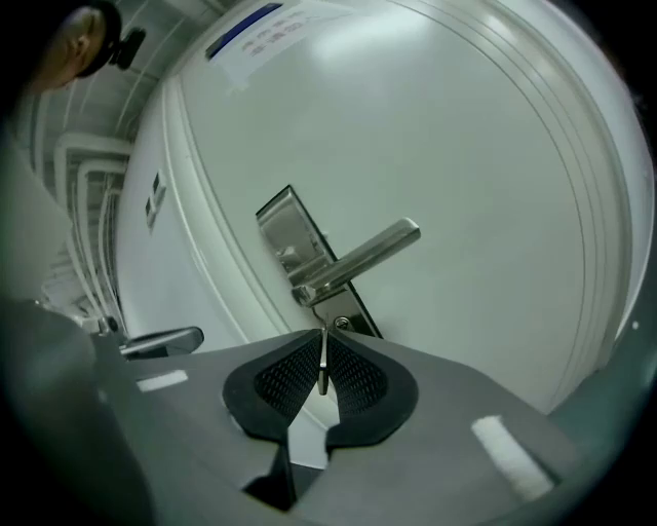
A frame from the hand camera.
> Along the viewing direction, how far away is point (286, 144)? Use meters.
0.179 m
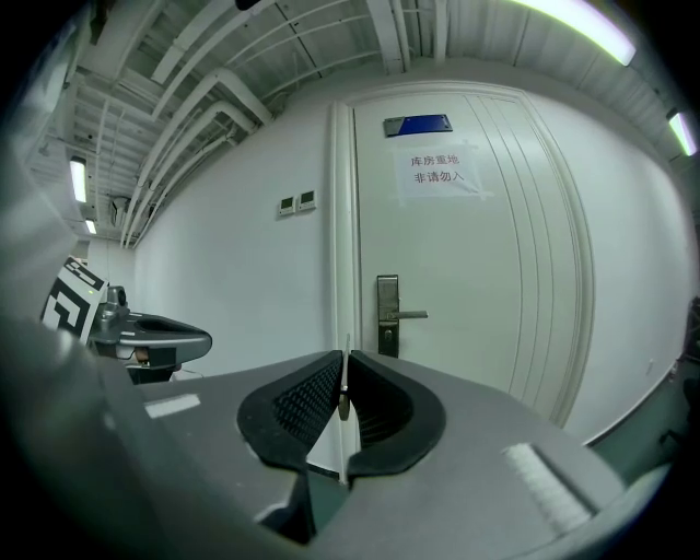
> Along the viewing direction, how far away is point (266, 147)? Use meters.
0.779 m
